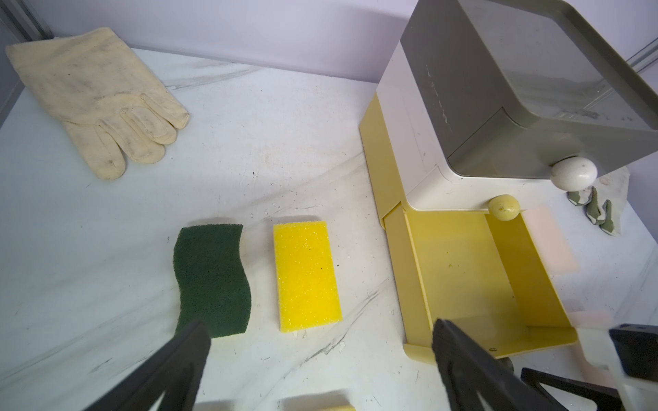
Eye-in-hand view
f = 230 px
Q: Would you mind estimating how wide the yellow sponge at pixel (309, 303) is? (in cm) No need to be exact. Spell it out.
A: Seven centimetres.
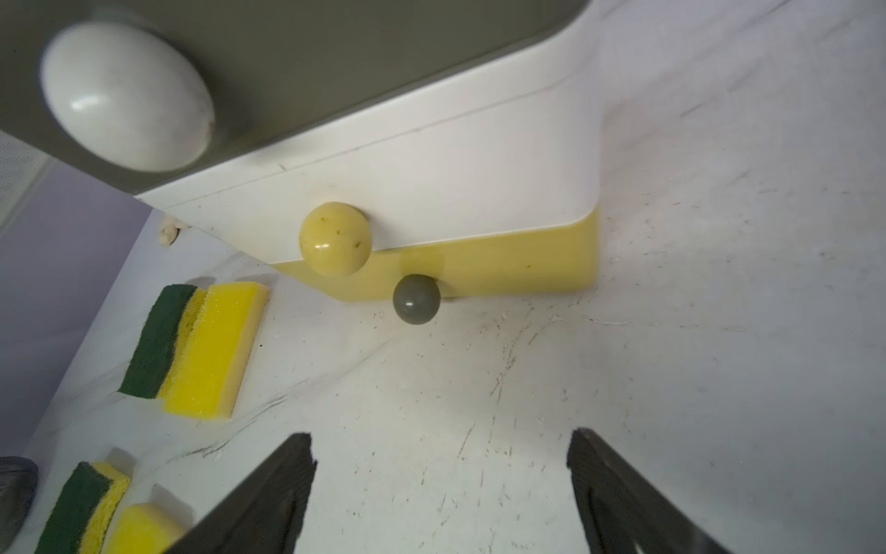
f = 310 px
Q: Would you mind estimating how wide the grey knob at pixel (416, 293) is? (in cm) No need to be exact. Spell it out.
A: Three centimetres.
